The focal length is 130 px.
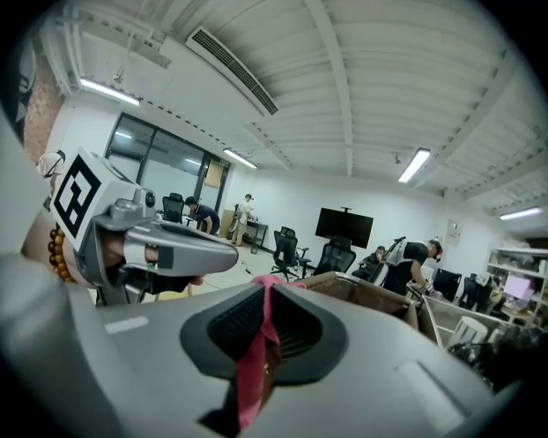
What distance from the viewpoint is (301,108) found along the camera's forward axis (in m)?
1.980

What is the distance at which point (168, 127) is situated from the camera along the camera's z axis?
2.629m

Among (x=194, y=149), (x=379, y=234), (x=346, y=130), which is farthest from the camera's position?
(x=194, y=149)

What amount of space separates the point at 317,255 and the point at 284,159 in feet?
9.819

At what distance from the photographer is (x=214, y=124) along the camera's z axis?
2.626 m

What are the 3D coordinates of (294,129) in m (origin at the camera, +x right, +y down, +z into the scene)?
(0.477, -1.991, 2.599)

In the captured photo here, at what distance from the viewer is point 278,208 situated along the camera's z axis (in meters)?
4.040

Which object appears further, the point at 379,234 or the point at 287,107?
the point at 379,234

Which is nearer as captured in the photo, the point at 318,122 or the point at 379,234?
the point at 318,122

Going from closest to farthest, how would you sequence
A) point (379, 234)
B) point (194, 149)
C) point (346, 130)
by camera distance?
1. point (346, 130)
2. point (379, 234)
3. point (194, 149)

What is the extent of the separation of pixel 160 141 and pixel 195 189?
6.013ft

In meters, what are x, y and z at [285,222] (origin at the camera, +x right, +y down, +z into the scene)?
(0.326, 0.104, 3.902)

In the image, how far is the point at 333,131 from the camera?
7.462 ft

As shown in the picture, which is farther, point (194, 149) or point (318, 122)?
point (194, 149)

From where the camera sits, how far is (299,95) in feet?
5.610

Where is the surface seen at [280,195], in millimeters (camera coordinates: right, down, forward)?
(208, -745, 4082)

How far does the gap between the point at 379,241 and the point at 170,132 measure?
6445 mm

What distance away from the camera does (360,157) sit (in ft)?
8.787

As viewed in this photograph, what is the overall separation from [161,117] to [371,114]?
15.404 ft

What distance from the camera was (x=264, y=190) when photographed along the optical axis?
14.196ft

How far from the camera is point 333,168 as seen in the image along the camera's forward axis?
138.11 inches

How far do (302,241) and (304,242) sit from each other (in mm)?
70

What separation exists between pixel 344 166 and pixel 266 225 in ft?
9.396
